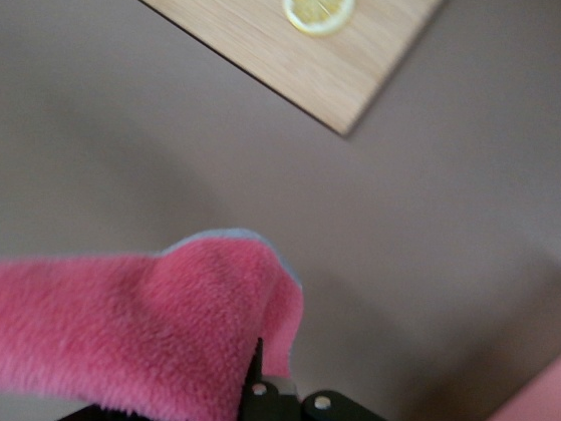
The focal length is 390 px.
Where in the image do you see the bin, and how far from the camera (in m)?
(537,417), 0.315 m

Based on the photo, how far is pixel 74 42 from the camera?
407 millimetres

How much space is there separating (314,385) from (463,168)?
0.25 metres

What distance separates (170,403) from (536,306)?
0.35 meters

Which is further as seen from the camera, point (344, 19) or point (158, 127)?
point (158, 127)

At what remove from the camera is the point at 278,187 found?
1.238ft

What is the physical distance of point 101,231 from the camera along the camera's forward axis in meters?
0.42

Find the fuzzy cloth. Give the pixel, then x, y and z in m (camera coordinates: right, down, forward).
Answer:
[115,328], at (-0.051, 0.036, 0.117)

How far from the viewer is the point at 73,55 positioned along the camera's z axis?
16.10 inches

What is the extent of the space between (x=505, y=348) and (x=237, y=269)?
1.042ft

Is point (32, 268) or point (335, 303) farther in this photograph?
point (335, 303)

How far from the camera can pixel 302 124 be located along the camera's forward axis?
36.7cm

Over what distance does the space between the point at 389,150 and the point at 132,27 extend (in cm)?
28.5

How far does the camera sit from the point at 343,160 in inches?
14.27

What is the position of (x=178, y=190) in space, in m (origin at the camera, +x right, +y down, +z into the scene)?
(-0.106, -0.020, 0.399)

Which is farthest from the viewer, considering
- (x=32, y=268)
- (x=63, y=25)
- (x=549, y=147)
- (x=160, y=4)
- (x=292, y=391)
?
(x=63, y=25)

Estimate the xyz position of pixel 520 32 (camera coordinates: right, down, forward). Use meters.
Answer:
(0.196, -0.146, 0.324)

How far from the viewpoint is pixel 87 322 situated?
0.12 m

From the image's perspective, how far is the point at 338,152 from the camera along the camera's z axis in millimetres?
363
